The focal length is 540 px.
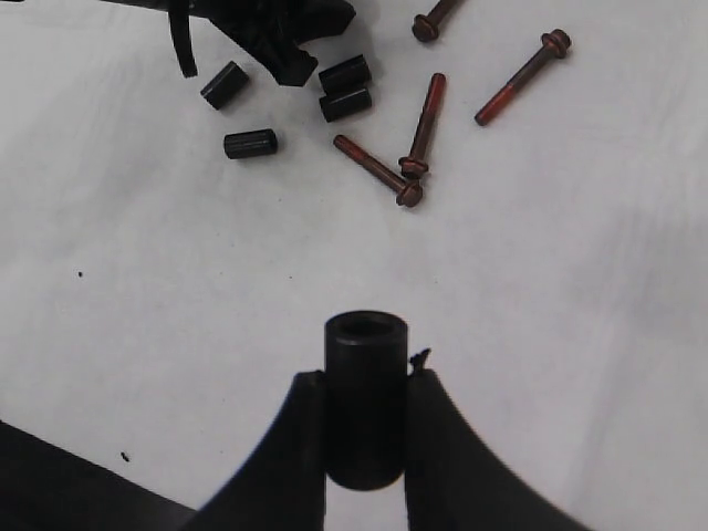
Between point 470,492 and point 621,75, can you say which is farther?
point 621,75

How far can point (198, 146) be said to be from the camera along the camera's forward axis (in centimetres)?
41.0

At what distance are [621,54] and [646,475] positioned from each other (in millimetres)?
261

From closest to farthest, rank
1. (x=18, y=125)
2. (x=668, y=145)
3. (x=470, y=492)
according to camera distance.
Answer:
1. (x=470, y=492)
2. (x=668, y=145)
3. (x=18, y=125)

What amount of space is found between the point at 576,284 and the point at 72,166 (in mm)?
381

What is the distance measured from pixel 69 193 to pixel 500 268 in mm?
330

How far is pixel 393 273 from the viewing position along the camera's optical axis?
0.361 m

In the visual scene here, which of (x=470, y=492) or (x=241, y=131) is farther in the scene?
(x=241, y=131)

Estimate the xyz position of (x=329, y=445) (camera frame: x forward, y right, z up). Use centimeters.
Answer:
(10.6, -0.6, -3.9)

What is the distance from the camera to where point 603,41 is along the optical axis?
0.365 meters

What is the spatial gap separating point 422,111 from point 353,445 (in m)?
0.306

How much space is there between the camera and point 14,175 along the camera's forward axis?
0.440 m

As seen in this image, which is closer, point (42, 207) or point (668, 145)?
point (668, 145)

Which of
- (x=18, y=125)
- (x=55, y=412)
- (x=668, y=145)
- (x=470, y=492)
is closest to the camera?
(x=470, y=492)

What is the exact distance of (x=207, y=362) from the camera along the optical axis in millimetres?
376

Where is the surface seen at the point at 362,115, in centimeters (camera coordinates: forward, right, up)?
(38.8, 0.2, 9.1)

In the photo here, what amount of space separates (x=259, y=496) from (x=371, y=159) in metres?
0.307

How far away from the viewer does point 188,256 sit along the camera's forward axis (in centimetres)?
39.4

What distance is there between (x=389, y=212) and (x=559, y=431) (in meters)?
0.171

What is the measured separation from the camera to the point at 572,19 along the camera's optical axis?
0.372m

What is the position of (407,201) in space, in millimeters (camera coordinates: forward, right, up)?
(352, 31, 27)

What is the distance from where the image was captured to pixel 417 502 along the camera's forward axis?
8.8 centimetres

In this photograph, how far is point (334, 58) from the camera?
1.318ft
